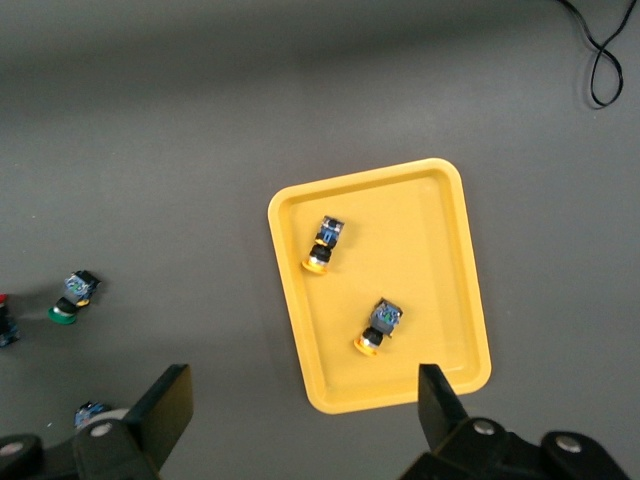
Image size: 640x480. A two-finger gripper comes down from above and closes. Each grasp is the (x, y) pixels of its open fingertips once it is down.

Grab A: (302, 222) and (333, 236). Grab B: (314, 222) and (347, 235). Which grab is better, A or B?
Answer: B

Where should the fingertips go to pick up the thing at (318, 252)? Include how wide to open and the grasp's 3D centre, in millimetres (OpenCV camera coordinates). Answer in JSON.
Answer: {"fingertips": [[309, 236], [341, 249]], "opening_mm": 50, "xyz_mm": [4, 3, 558]}

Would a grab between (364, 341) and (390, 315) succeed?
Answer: No

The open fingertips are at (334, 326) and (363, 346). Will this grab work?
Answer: No

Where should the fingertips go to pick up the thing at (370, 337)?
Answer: [[361, 314], [395, 334]]

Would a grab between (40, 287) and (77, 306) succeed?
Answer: No

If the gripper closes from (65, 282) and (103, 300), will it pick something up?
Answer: Yes

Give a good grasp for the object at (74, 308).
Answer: [[61, 289], [100, 304]]

